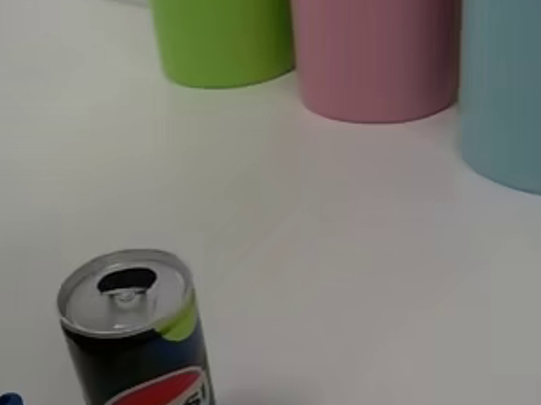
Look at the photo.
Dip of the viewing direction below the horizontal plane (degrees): 32°
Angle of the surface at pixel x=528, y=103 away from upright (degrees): 1°
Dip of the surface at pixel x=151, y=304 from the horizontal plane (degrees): 5°
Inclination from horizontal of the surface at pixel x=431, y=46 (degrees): 88°
